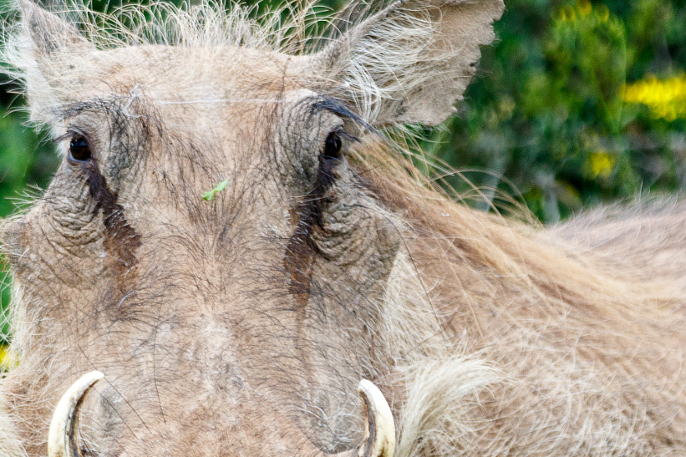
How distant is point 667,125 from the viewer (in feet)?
33.2

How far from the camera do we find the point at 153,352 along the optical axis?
488 centimetres

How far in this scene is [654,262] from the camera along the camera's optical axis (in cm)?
739

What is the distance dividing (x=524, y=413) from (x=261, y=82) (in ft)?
2.70

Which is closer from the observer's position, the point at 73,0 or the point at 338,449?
the point at 338,449

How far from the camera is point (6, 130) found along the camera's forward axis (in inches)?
443

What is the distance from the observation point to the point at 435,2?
5.95 meters

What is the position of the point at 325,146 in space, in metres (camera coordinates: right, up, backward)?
(-0.03, 0.14, -5.51)

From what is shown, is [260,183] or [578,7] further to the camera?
[578,7]

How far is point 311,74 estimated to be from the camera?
231 inches

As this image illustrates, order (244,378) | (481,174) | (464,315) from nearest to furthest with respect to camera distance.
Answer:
(244,378)
(464,315)
(481,174)

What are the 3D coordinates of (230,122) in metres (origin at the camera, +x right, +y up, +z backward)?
(-0.19, 0.18, -5.43)

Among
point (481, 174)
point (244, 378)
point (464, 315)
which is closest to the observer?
point (244, 378)

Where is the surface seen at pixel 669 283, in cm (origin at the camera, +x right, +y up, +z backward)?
(72, -12, -715)

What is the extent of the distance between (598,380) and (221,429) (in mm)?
1860

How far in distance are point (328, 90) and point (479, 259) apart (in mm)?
646

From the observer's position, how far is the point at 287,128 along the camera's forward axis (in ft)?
17.7

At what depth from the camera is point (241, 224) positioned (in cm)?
521

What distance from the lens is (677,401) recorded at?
256 inches

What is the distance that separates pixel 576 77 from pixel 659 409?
416 cm

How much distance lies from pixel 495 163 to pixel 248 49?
3887 mm

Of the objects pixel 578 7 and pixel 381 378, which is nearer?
pixel 381 378

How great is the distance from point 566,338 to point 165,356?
166 centimetres
